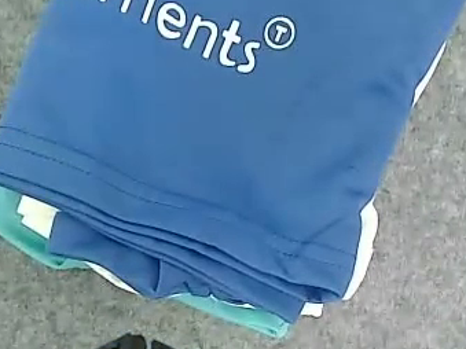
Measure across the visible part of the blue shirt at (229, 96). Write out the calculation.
Physical size ≈ 14.5 cm
Opposite edges: (38, 25), (389, 155)
Apparent size = √((389 - 38)² + (155 - 25)²) = 374 px
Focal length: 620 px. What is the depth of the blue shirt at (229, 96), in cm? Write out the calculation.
Depth = focal length · physical size / apparent size = 620 · 14.5 / 374 = 24.0 cm
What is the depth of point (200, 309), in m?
0.311
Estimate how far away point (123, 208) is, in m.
0.229
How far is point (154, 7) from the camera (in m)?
0.240
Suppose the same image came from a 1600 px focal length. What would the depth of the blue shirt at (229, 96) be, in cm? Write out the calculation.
Depth = focal length · physical size / apparent size = 1600 · 14.5 / 374 = 62.0 cm
